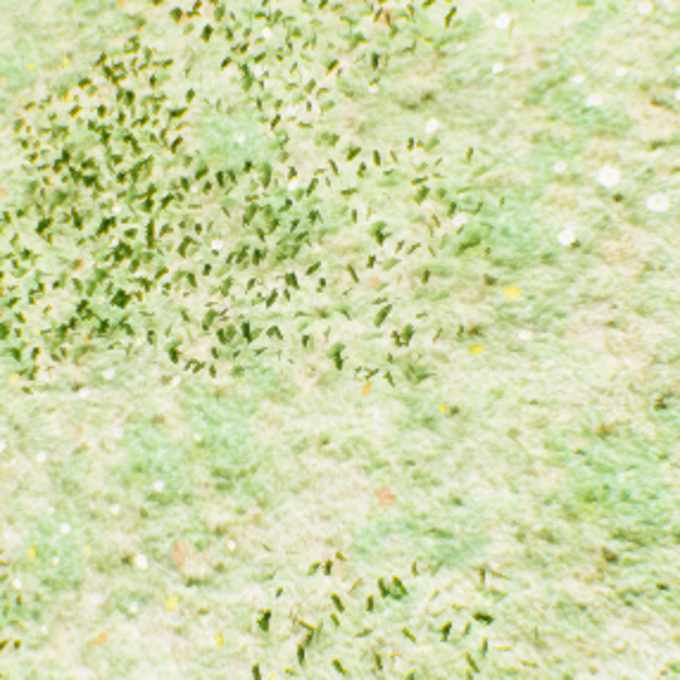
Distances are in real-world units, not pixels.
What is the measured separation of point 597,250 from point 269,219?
6.41ft

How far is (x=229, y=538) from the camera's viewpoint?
4.28 metres

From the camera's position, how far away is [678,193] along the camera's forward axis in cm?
397

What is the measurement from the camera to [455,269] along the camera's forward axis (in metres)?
4.27

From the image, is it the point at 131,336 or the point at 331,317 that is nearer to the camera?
the point at 331,317

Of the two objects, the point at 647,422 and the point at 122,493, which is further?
the point at 122,493

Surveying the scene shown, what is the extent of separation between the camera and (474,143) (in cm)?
445

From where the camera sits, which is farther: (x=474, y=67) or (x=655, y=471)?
(x=474, y=67)

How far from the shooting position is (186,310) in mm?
4814

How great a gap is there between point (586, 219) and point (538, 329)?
2.08 ft

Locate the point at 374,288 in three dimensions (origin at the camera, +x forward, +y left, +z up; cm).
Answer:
(436, -18, 29)

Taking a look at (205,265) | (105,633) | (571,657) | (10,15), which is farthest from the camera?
(10,15)

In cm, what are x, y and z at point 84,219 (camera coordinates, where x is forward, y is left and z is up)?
(540, 187, 87)

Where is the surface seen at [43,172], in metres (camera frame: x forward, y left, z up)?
(5.69, 2.30, 1.29)

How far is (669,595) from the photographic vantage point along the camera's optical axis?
348 cm

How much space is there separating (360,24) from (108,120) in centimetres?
201

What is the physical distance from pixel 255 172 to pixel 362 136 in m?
0.74

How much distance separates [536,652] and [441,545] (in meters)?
0.63

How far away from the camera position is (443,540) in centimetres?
388

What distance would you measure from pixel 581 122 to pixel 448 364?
151cm

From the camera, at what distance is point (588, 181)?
415 cm

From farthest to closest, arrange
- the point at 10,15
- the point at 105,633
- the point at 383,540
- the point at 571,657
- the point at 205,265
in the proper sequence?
the point at 10,15, the point at 205,265, the point at 105,633, the point at 383,540, the point at 571,657

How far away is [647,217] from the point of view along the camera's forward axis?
157 inches
